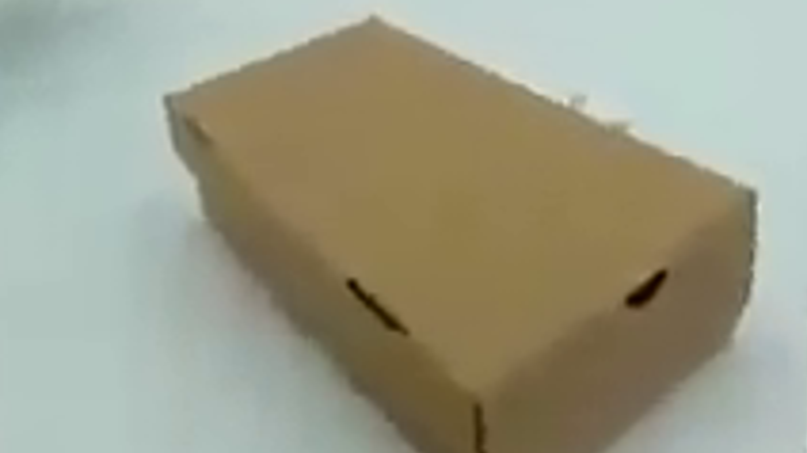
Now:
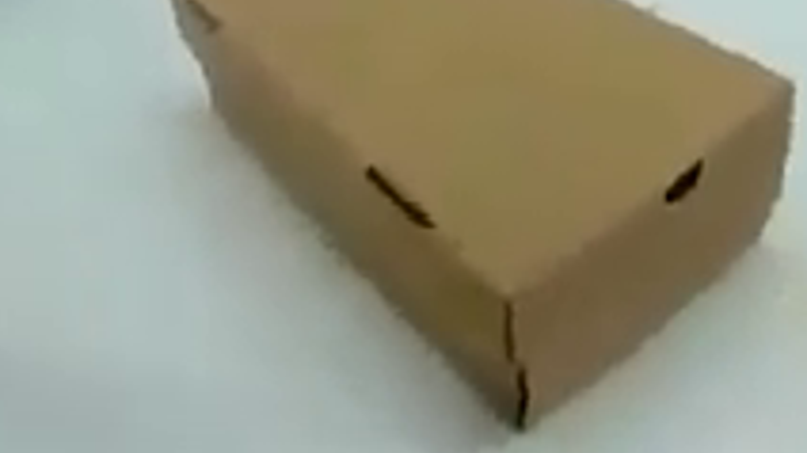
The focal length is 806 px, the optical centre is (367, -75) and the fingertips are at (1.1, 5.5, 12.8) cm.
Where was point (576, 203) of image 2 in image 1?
[543, 309]
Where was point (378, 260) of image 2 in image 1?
[361, 366]
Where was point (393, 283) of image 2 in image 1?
[376, 387]
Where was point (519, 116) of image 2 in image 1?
[490, 231]
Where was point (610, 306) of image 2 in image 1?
[580, 406]
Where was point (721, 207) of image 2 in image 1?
[686, 313]
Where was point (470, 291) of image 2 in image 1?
[442, 391]
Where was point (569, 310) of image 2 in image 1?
[538, 409]
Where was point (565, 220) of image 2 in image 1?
[532, 323]
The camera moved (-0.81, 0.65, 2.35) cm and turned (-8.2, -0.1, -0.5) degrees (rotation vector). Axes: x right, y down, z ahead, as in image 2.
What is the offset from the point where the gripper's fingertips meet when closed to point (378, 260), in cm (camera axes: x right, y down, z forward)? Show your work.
In image 1: (361, 366)
Lens distortion: too large to triangulate
Depth ≈ 31.2 cm
Right of the camera ≈ 0.5 cm
Down from the camera ≈ 13.8 cm
From the fingertips = (right, down, depth) − fingertips = (0.5, 13.8, 31.2) − (1.1, 5.5, 12.8) = (-0.6, 8.3, 18.4) cm
If I closed now, would that point be between the fingertips? no
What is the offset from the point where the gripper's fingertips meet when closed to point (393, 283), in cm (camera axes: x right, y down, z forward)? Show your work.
In image 1: (376, 387)
Lens distortion: too large to triangulate
Depth ≈ 30.6 cm
Right of the camera ≈ 1.1 cm
Down from the camera ≈ 14.6 cm
From the fingertips = (right, down, depth) − fingertips = (1.1, 14.6, 30.6) − (1.1, 5.5, 12.8) = (0.0, 9.1, 17.8) cm
If I closed now, would that point be between the fingertips? no
